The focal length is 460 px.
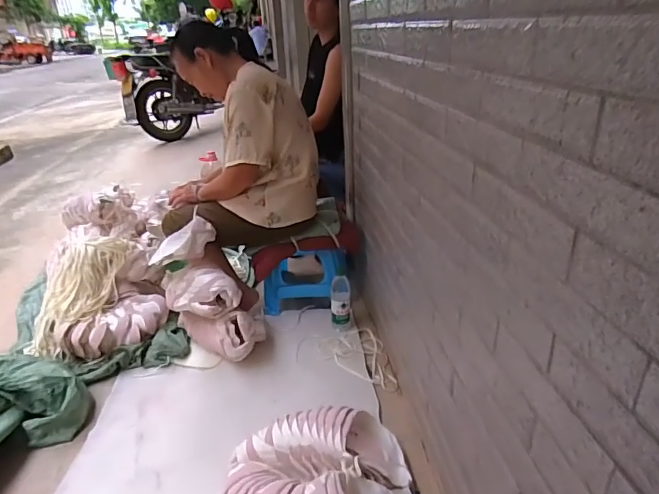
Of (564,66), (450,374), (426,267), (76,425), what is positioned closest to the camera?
(564,66)

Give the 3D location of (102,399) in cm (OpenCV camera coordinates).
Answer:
(-67.8, 45.6, 138.5)

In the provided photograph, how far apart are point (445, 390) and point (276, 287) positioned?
87.3 cm

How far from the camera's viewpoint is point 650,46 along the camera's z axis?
354 mm

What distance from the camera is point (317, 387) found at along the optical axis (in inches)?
52.92

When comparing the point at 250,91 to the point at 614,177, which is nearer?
the point at 614,177

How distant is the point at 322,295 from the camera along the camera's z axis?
161.3 cm

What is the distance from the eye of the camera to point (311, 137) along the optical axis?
1532mm

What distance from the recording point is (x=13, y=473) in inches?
45.67

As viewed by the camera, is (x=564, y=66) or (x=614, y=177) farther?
(x=564, y=66)

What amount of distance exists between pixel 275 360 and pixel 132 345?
47.8cm

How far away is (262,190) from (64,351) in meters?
0.836

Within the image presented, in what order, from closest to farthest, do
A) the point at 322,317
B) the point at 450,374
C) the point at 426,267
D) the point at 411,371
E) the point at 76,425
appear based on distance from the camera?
the point at 450,374 < the point at 426,267 < the point at 411,371 < the point at 76,425 < the point at 322,317

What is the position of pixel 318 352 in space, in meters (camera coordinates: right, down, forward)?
(-0.034, 0.333, 1.458)

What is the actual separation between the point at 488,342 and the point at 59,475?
1116 mm

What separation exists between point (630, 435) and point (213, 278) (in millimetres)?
1146

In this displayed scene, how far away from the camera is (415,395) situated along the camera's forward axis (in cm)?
115.4

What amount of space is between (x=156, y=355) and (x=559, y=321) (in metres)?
1.303

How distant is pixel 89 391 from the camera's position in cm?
139.7

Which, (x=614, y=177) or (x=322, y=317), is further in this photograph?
(x=322, y=317)

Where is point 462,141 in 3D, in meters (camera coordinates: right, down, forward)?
(0.209, -0.165, 0.727)

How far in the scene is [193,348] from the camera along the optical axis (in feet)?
5.007

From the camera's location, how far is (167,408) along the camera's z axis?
131.7 cm
